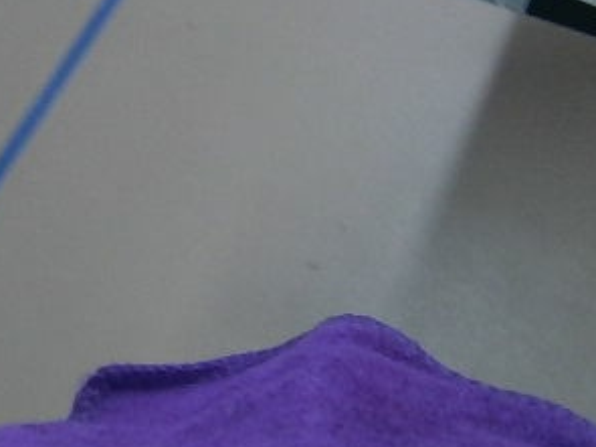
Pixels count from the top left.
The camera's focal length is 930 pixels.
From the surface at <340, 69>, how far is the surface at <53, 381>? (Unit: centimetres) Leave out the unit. 22.2
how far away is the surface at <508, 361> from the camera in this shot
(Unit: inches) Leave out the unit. 17.0
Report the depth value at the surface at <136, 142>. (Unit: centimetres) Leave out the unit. 48.3
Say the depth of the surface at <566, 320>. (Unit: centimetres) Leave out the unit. 44.3
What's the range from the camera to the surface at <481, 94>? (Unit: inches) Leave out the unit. 19.7
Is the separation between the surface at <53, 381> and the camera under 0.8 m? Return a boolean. true
